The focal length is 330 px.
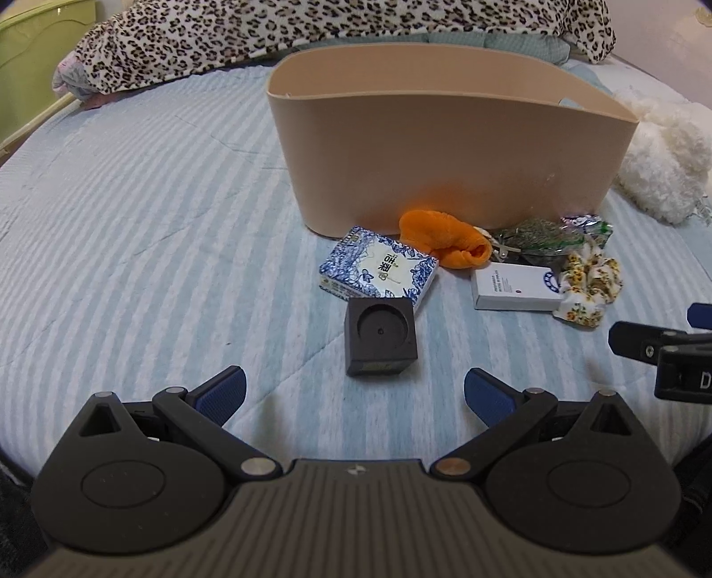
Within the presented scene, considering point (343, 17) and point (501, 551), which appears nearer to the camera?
point (501, 551)

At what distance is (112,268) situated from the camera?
23.5cm

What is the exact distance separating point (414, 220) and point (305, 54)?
0.222 metres

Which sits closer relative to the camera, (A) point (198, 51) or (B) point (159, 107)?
(B) point (159, 107)

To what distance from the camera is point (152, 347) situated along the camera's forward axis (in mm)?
190

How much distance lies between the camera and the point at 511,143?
0.583ft

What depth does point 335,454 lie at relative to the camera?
0.156 metres

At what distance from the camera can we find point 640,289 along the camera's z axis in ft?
0.694

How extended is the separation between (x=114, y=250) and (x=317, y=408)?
9.49 inches

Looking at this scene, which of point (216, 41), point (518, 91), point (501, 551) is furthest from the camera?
point (216, 41)

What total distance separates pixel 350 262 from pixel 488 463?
6.20 inches

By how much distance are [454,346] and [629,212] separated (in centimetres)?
28.7

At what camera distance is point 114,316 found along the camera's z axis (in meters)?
0.205

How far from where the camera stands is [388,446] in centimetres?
15.8

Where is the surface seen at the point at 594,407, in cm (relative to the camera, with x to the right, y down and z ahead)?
(6.8, 3.4, 7.3)

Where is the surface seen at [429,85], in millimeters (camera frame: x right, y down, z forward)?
(81, -229, 317)

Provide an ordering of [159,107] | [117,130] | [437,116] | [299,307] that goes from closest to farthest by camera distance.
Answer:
[437,116] < [299,307] < [117,130] < [159,107]

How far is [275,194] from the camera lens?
0.939ft

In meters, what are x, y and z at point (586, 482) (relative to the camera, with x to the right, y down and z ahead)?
(0.045, 0.038, 0.045)

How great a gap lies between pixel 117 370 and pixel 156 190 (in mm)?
213

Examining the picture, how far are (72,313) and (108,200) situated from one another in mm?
165

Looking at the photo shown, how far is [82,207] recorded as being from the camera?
0.975 ft

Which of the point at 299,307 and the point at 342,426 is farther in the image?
the point at 299,307
